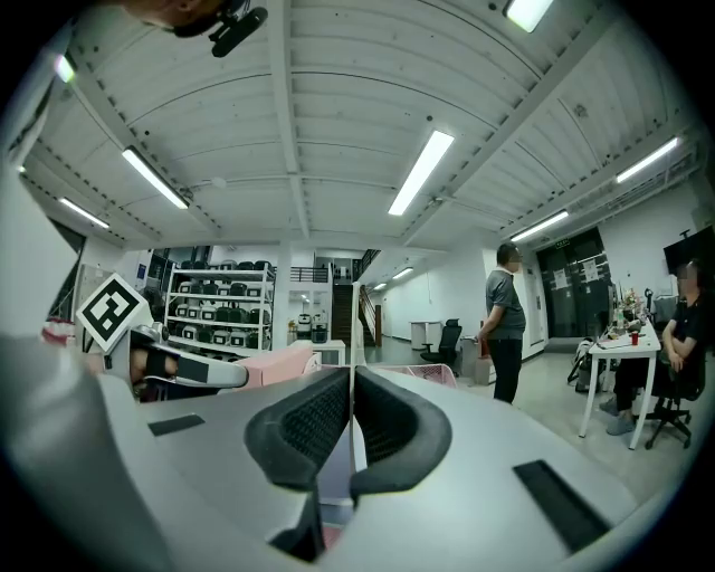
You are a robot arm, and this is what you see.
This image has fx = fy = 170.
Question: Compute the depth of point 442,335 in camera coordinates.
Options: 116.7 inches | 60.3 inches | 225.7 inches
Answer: 116.7 inches

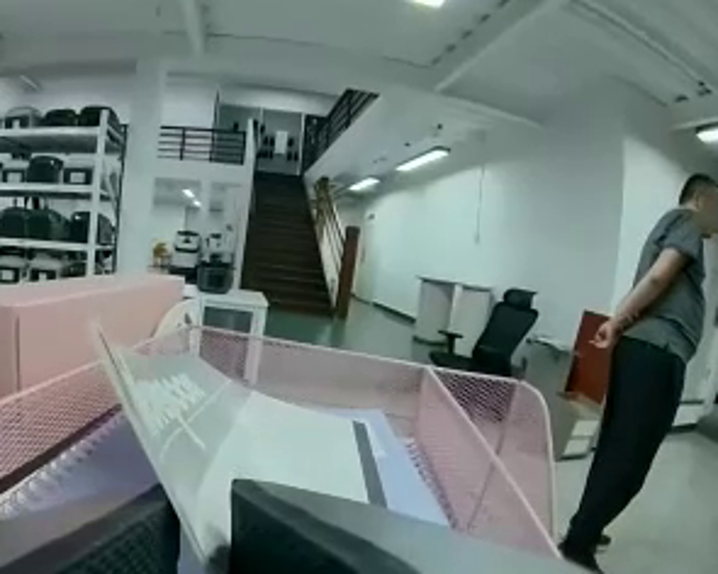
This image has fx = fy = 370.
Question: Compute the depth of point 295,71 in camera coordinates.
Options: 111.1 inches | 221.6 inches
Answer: 111.1 inches

